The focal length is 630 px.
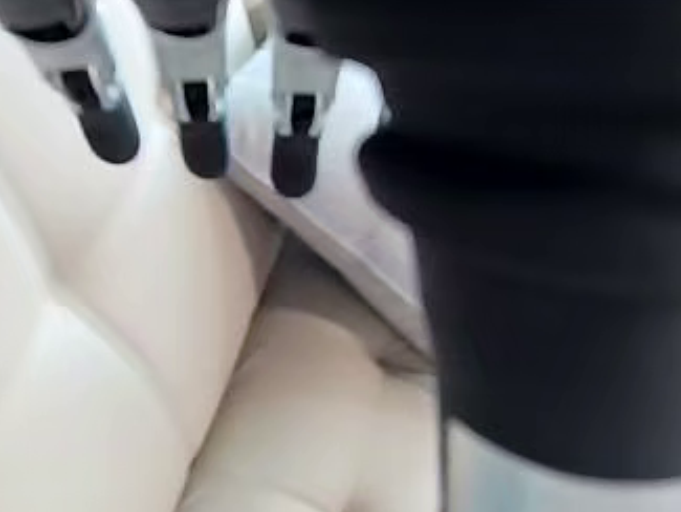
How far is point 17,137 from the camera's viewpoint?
1.230 ft

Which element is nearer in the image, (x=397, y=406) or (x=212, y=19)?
(x=212, y=19)

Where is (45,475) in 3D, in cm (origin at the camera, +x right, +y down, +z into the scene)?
(-20.8, 15.4, 41.9)

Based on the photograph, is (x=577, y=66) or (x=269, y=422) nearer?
(x=577, y=66)

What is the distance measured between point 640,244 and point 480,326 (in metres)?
0.016

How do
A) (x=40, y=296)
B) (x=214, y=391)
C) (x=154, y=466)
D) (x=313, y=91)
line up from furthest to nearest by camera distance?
1. (x=214, y=391)
2. (x=154, y=466)
3. (x=40, y=296)
4. (x=313, y=91)

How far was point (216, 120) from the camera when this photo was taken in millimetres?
172

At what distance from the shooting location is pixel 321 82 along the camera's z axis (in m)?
0.160

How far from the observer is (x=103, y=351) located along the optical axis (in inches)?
18.51

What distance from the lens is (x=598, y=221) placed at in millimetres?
52

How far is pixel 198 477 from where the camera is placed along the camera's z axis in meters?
0.622

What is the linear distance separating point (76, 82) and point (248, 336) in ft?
1.969

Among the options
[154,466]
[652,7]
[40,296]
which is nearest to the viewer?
[652,7]

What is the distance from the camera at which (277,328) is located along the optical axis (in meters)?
0.736

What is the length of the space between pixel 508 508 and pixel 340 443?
2.097 feet

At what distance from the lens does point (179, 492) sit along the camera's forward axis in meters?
0.610

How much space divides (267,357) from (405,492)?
0.686 feet

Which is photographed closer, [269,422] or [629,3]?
[629,3]

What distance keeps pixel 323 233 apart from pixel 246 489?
0.276 m

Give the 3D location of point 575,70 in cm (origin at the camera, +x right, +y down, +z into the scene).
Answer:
(1.7, -1.4, 5.0)

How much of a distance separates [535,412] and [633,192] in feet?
0.074

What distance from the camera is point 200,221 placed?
1.969 ft

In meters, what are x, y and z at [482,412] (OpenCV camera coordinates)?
(0.014, 0.016, 0.065)
